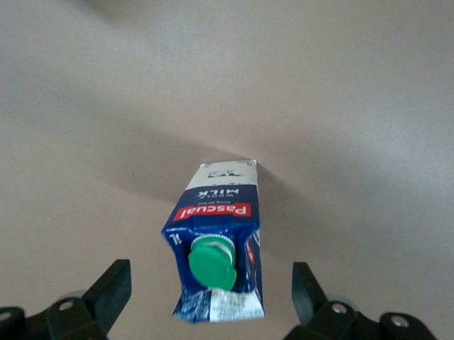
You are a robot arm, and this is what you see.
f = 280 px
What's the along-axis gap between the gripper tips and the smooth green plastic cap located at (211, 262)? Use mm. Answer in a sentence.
Depth-wise, along the approach, the smooth green plastic cap located at (211, 262) lies in front of the fingers by 12 mm.
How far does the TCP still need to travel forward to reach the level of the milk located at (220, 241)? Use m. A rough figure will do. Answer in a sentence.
Measured along the approach axis, the fingertips are short of the milk located at (220, 241) by 0.02 m.
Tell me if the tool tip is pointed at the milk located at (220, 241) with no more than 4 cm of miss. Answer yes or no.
yes
